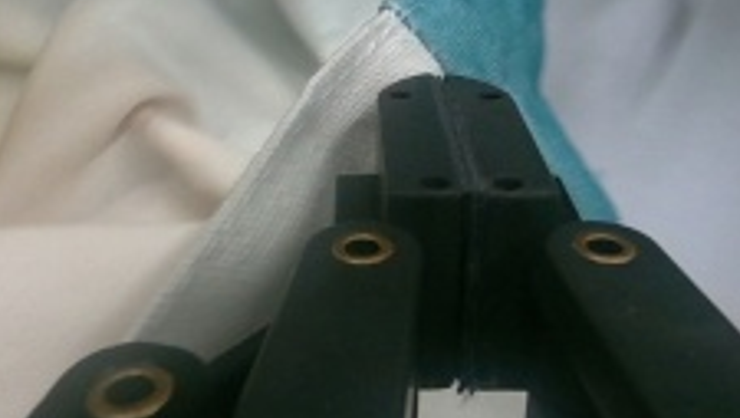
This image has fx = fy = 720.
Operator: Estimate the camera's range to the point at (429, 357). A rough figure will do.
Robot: Estimated at 88 mm.
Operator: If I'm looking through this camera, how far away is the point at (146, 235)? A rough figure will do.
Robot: 153 mm from the camera.
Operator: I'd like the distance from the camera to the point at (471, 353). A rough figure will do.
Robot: Estimated at 89 mm.
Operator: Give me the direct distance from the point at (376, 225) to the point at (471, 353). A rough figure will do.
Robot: Best guess: 20 mm.
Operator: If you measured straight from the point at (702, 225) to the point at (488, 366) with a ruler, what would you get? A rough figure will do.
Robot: About 158 mm.
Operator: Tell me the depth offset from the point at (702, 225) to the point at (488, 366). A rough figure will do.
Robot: About -130 mm.
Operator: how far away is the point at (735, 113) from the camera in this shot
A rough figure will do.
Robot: 249 mm from the camera.
